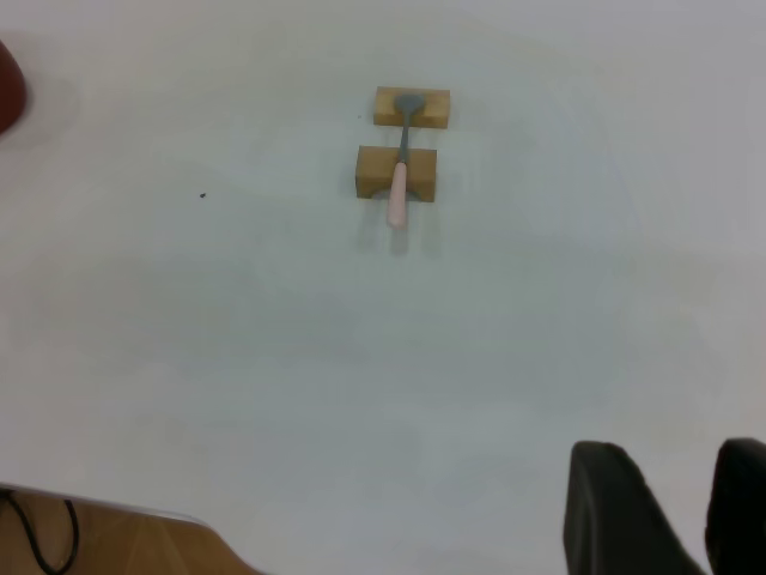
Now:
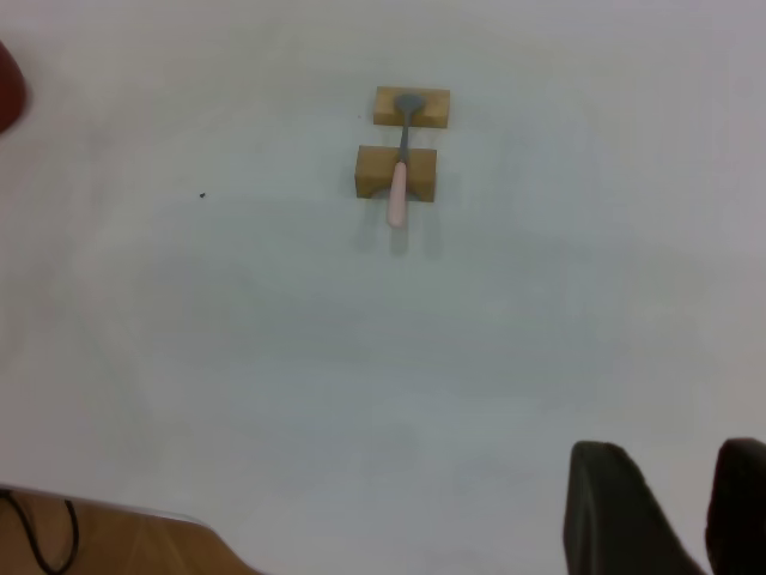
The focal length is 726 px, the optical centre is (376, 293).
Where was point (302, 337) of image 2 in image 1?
[302, 337]
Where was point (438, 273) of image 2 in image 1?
[438, 273]
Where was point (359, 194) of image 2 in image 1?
[359, 194]
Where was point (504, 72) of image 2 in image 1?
[504, 72]
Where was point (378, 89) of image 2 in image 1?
[379, 89]
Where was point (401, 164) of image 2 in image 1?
[401, 164]
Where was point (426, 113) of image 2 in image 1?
[426, 113]
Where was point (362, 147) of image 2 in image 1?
[362, 148]
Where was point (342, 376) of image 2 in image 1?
[342, 377]
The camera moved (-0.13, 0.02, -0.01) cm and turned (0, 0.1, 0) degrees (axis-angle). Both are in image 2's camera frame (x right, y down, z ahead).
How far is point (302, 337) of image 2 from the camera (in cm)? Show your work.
Match in image 1: (302, 337)
Lens distortion: small
Without the rotation = (302, 337) rotated by (0, -0.1, 0) degrees = (301, 337)
Shift in x = 301 − 302 = -1 px, too small to triangulate
Depth by eye ≈ 51.1 cm
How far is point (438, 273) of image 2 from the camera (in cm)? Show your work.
Match in image 1: (438, 273)
Lens distortion: small
Without the rotation = (438, 273) rotated by (0, -0.1, 0) degrees = (437, 273)
Shift in x = 437 − 438 = -1 px, too small to triangulate
Depth by eye ≈ 53.2 cm
